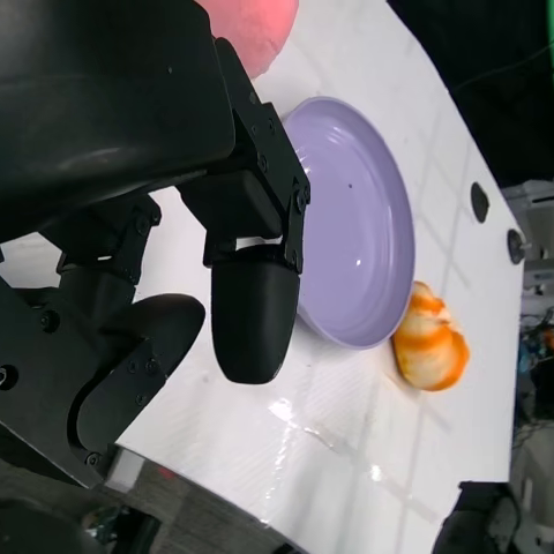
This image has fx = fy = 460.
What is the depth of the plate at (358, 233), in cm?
37.4
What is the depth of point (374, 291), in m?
0.406
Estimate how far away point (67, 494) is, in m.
0.859
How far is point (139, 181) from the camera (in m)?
0.076
